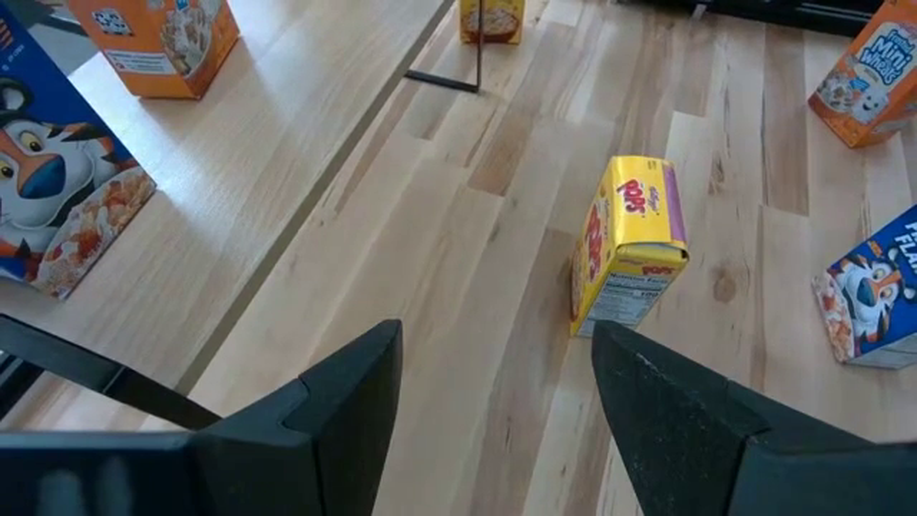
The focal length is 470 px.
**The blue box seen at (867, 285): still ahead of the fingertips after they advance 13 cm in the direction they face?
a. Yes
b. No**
a

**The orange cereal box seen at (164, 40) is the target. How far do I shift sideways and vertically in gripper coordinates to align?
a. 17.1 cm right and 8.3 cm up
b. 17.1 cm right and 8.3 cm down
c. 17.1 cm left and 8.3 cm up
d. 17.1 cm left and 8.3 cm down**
c

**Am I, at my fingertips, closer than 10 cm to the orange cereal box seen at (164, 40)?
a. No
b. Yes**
a

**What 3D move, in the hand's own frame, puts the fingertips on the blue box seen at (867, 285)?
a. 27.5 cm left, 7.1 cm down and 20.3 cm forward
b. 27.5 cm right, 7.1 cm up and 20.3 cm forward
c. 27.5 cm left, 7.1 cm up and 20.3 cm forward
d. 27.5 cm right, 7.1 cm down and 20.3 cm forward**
d

